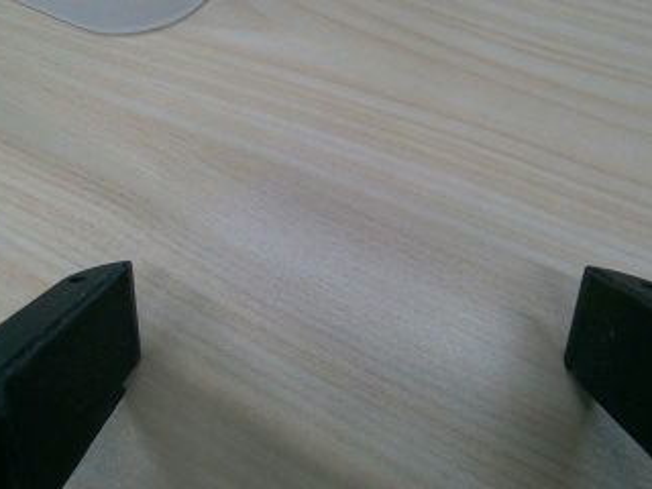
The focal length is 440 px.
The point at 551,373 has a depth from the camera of 10 cm.
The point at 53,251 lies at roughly 11 cm from the camera.
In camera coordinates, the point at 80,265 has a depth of 11 cm.
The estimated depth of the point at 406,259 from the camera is 11 cm.
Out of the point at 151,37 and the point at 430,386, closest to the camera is the point at 430,386.
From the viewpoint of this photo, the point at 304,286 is 11 cm away.
